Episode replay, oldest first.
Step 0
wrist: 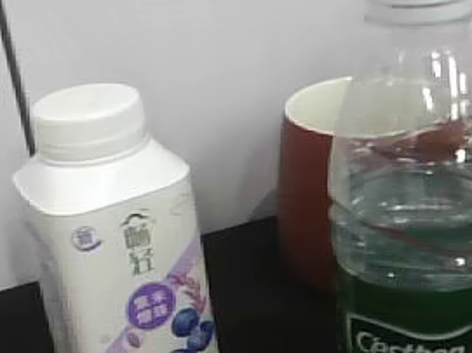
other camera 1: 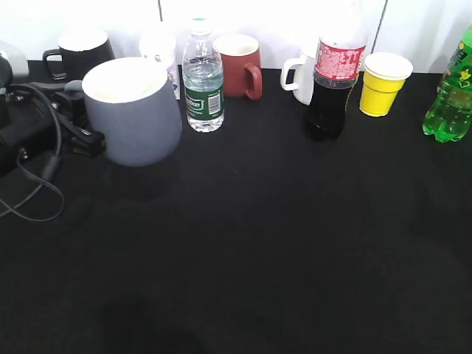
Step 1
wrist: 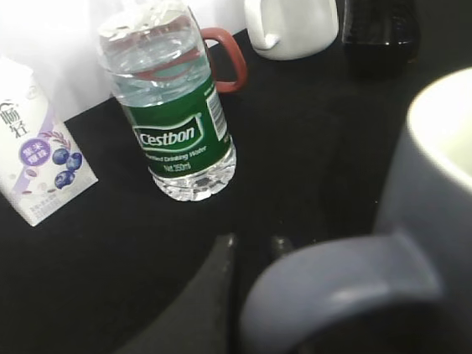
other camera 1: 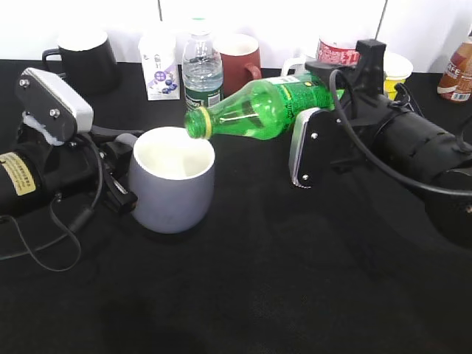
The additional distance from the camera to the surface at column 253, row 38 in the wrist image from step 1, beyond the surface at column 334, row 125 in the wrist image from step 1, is 8.4 cm.
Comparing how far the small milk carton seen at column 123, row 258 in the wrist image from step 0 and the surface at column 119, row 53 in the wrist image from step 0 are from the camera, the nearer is the small milk carton seen at column 123, row 258 in the wrist image from step 0.
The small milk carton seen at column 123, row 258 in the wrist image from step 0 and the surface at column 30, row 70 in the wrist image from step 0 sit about 13.2 cm from each other.
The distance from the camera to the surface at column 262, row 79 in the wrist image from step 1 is 37.6 cm.
